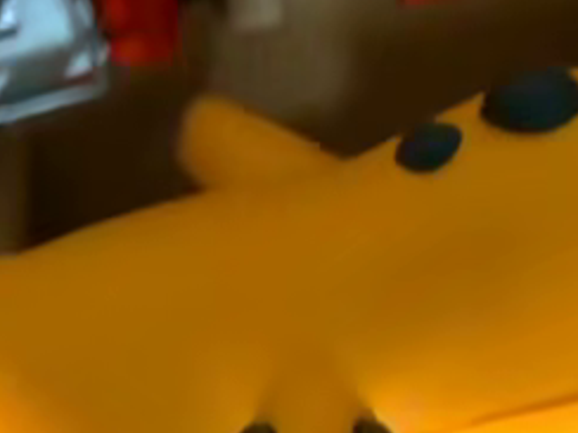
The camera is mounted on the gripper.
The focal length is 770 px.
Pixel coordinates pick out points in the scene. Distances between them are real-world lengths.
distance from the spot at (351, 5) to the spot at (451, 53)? 32 mm
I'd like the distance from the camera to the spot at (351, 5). 216 mm
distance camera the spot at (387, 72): 222 mm
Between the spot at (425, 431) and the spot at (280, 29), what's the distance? 150 mm
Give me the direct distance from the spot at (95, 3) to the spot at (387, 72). 92 mm
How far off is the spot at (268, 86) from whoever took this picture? 225 mm
